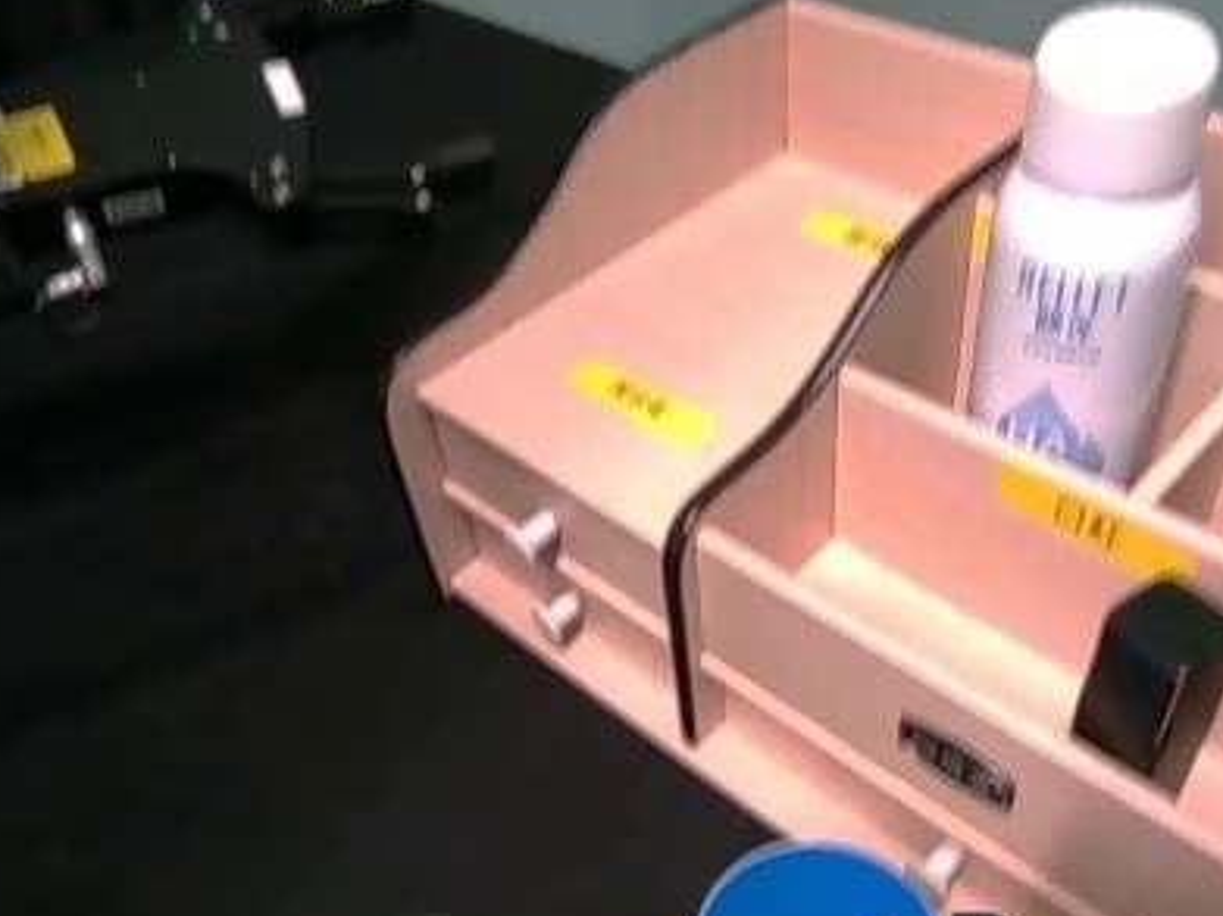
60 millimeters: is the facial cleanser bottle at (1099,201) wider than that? no
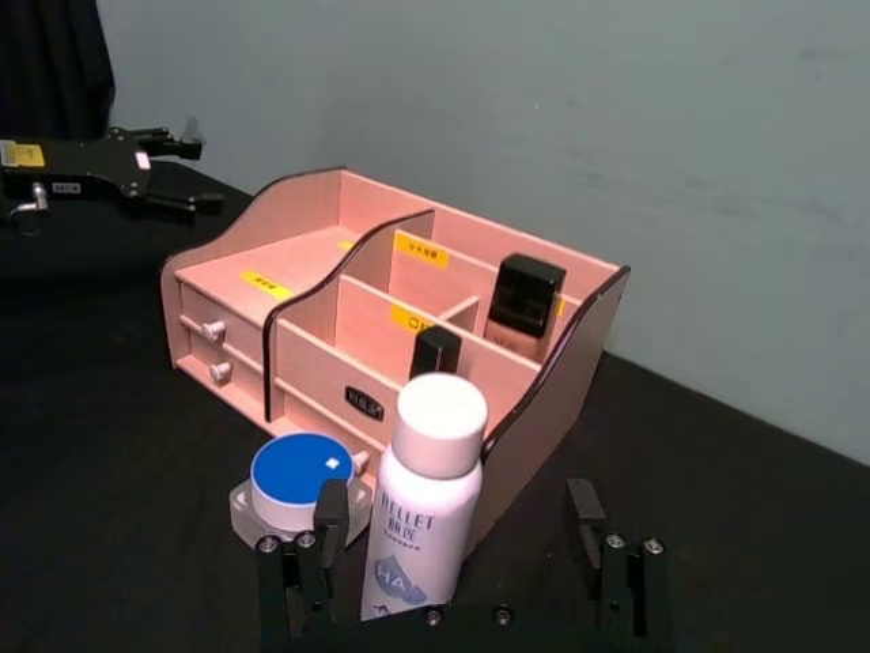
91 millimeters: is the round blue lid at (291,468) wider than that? no
